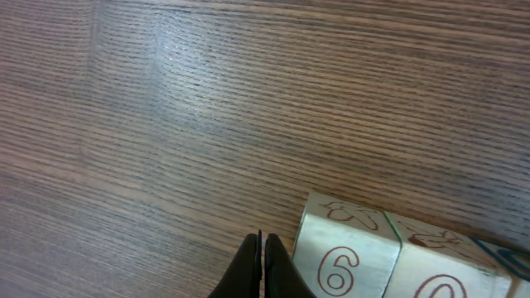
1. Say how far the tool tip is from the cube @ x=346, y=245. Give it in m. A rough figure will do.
0.03 m
